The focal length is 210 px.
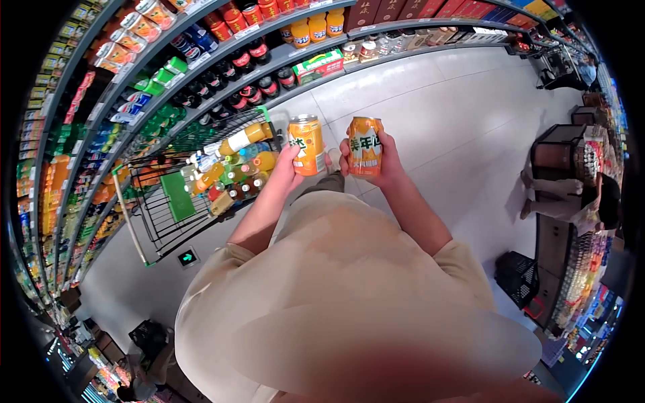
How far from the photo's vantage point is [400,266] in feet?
0.899

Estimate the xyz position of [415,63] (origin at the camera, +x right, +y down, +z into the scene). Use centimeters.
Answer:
(82.3, -128.2, 138.9)

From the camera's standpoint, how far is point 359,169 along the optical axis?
37.3 centimetres

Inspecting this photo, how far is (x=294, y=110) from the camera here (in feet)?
4.799

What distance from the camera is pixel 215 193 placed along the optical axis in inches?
38.95

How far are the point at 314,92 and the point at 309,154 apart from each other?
1345 mm

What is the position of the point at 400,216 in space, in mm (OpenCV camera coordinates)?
(162, 24, 416)

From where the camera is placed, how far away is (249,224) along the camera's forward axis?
0.421 metres

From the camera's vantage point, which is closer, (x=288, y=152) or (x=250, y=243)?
(x=288, y=152)

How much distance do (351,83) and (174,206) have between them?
1.547 metres

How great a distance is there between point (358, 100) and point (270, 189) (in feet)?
4.627

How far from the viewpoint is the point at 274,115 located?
1.460 m

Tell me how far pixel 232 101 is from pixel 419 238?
127.7 centimetres

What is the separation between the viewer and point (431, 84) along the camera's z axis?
4.887 ft

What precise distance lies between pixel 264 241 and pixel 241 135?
58.8 cm

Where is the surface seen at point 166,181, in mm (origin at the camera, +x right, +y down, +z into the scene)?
(-836, -130, 853)

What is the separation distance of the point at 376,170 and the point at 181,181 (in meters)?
1.051

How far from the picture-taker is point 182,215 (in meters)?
0.925

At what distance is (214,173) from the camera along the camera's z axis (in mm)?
961
